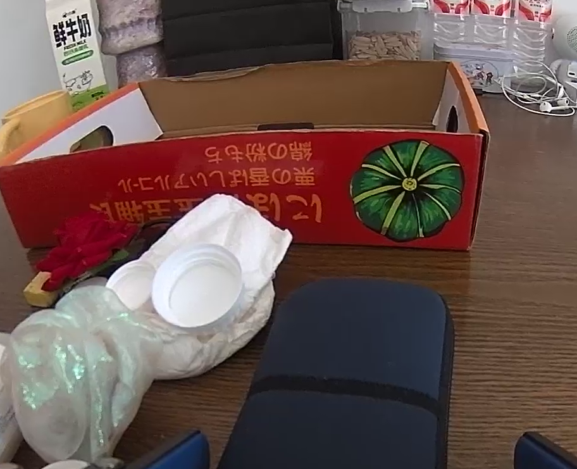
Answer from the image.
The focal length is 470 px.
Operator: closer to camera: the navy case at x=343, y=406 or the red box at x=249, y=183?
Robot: The navy case.
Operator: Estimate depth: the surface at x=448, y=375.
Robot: 13.6 cm.
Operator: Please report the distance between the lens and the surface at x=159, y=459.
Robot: 9.9 cm.
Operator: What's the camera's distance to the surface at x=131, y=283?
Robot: 21.5 cm.
